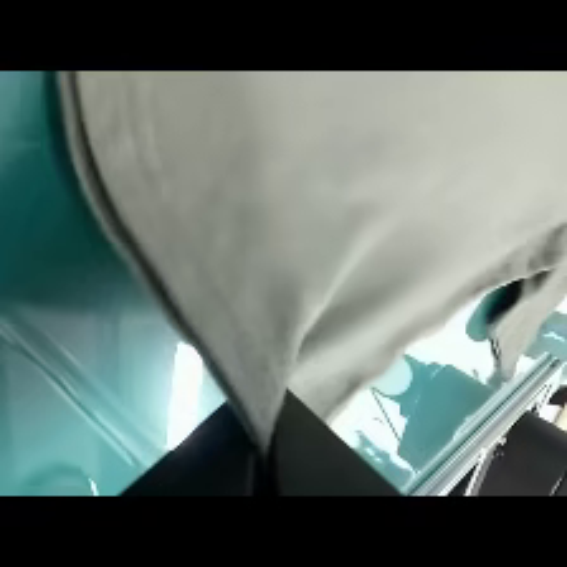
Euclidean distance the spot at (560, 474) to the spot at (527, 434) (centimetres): 5.5
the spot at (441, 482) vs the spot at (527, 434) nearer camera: spot at (441, 482)
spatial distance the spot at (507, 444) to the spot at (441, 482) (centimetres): 14.1
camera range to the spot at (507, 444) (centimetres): 69.1
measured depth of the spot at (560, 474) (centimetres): 65.5
